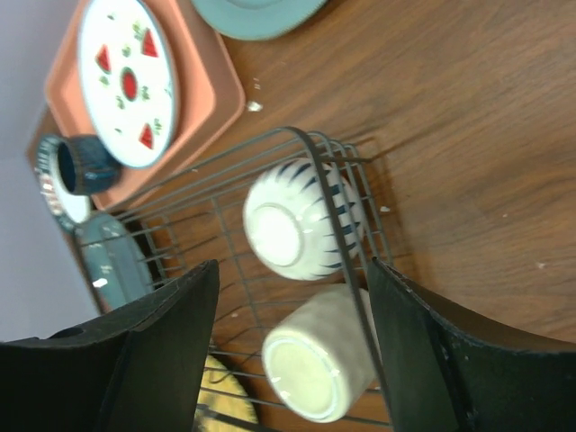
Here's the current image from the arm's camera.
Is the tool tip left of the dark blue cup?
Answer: No.
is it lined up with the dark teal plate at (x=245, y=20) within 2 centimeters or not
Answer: No.
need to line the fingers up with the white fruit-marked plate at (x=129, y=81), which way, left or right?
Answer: Left.
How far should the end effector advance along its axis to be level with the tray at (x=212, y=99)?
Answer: Approx. 23.1 centimeters.
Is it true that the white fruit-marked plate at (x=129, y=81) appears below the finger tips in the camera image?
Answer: No.
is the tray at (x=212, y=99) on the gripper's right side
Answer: No.
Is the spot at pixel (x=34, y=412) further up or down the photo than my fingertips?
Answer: Down.
